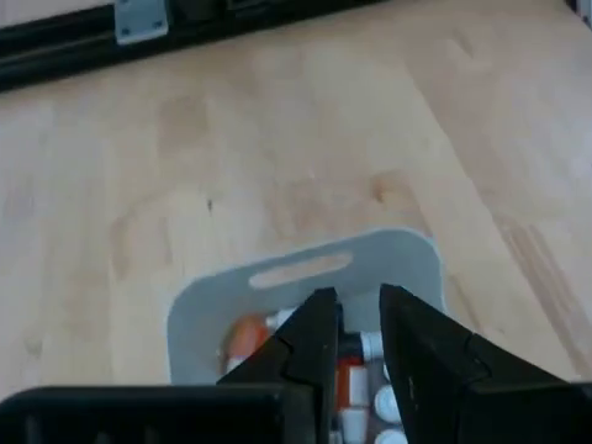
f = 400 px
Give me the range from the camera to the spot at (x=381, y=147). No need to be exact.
about 13 in
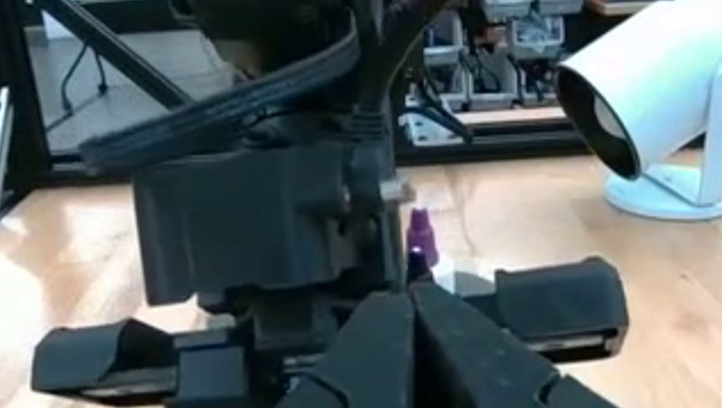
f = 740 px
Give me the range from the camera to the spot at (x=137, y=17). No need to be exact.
about 119 in
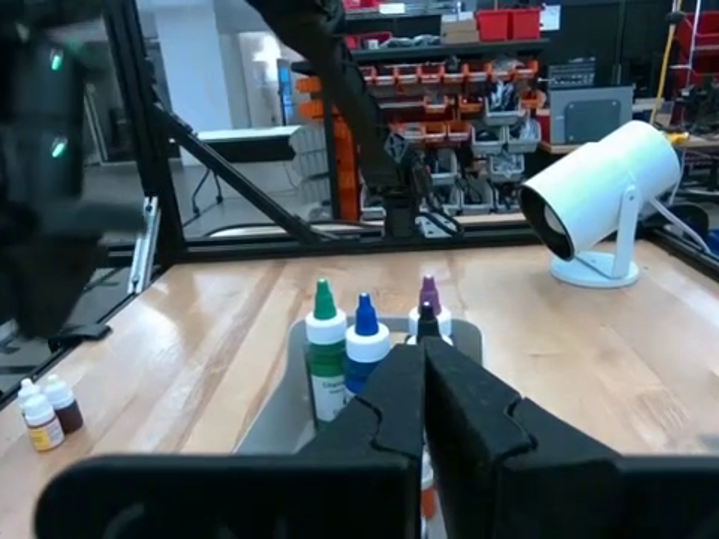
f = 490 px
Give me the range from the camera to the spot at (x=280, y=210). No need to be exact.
about 29 in
